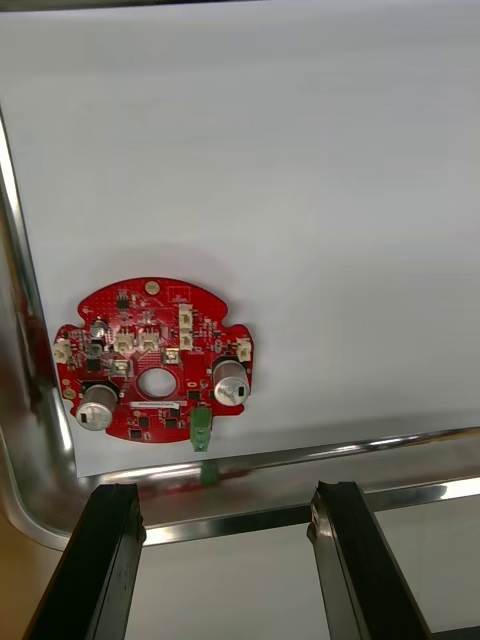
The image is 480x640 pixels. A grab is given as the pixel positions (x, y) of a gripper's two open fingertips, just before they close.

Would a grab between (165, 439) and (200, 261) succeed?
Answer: Yes

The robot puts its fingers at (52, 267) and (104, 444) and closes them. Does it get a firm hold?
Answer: Yes

